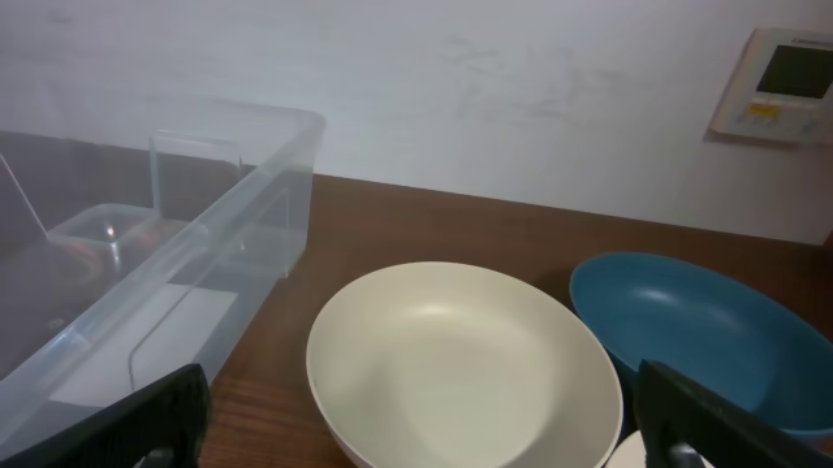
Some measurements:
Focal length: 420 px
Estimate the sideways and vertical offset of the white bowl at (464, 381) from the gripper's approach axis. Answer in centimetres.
Move the gripper 3.7 centimetres to the right and 16.2 centimetres down.
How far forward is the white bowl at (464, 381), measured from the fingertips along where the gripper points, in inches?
The white bowl at (464, 381) is 6.7 inches ahead.
